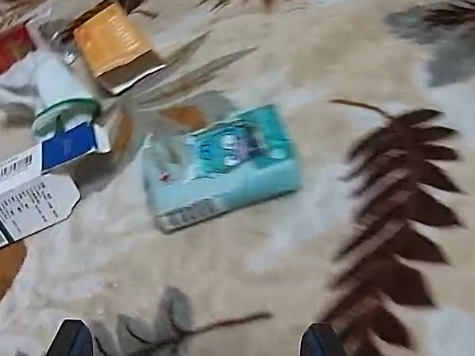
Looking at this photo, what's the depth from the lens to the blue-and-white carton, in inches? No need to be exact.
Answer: 11
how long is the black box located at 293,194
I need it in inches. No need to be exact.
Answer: not in this picture
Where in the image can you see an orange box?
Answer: 117,44
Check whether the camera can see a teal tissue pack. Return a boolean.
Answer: true
